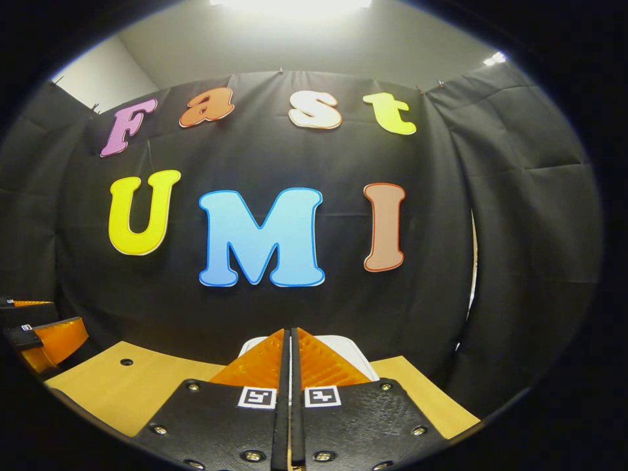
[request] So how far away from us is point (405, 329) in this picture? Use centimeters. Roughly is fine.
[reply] 62 centimeters
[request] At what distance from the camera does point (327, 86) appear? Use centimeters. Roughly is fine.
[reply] 66 centimeters
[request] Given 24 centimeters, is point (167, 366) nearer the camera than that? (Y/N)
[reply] N
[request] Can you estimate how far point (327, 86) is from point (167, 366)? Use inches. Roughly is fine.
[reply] 53 inches
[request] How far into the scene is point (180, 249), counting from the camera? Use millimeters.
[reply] 500 millimeters
